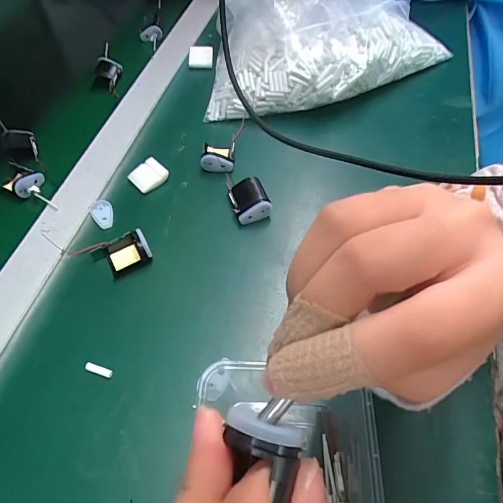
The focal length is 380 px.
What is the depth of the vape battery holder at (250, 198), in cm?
39.7
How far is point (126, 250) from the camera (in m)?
0.361
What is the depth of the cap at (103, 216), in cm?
40.5
